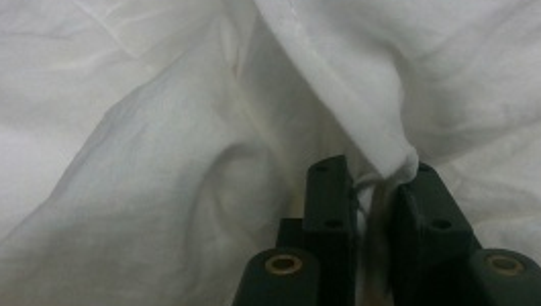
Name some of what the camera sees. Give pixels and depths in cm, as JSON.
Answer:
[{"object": "white cloth", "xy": [466, 60], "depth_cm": 10.5}]

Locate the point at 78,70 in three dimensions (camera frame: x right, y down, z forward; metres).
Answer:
(-0.057, -0.025, 0.143)

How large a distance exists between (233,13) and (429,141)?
0.244ft

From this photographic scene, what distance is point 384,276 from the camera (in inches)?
3.61

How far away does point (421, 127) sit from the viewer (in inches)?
4.44

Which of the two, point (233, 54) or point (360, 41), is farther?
point (233, 54)

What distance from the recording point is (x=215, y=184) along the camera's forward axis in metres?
0.12

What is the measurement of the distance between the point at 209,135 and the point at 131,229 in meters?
0.03

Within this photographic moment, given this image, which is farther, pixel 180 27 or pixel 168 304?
pixel 180 27

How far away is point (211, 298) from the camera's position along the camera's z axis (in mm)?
106

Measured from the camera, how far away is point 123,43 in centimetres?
15.1

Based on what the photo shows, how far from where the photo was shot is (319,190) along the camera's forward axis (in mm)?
90

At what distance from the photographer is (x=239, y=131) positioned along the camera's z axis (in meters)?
0.12

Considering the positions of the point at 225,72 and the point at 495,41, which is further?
the point at 225,72

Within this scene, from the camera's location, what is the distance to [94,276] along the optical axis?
103 mm

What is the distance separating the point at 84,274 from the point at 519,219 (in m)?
0.11

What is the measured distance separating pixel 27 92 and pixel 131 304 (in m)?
0.07

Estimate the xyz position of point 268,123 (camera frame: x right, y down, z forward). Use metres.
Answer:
(0.000, -0.008, 0.123)
